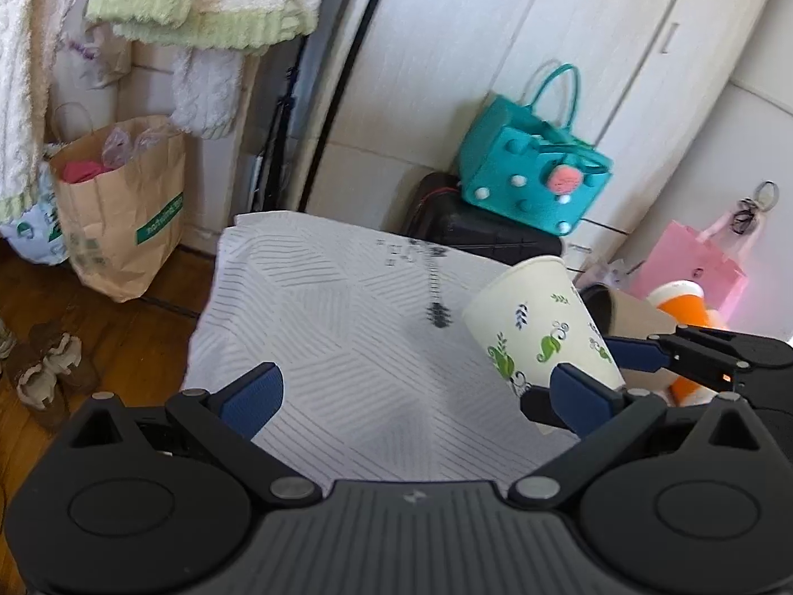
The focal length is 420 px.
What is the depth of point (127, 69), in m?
0.766
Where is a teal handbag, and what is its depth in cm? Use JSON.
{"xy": [526, 169], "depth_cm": 79.0}
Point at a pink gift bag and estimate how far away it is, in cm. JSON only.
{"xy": [685, 253], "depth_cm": 94.2}
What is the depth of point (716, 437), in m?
0.070
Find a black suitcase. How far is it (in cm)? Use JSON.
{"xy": [439, 217], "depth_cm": 84.1}
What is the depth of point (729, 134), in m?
0.913
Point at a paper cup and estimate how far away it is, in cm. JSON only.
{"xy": [529, 318], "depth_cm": 20.3}
